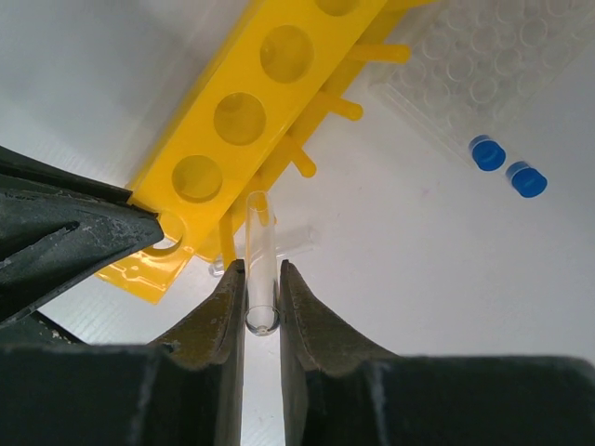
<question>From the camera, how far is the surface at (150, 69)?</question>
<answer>24.8cm</answer>
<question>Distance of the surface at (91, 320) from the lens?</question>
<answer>29.6cm</answer>
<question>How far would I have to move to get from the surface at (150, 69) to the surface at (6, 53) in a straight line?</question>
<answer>9.1cm</answer>
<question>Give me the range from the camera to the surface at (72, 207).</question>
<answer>15.2cm</answer>
